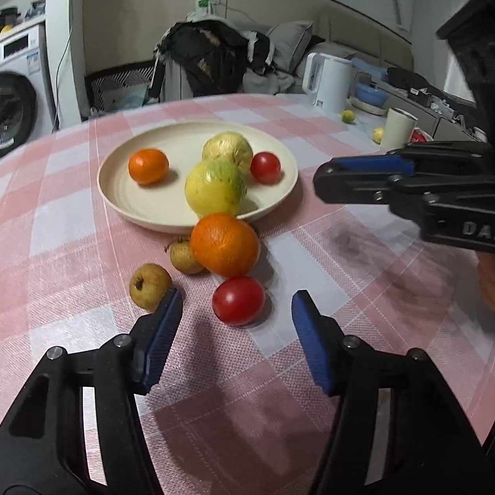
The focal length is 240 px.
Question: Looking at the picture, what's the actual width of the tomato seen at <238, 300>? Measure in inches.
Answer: Roughly 1.6 in.

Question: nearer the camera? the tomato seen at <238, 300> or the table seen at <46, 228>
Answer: The tomato.

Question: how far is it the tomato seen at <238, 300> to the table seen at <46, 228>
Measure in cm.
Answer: Roughly 25.6 cm.

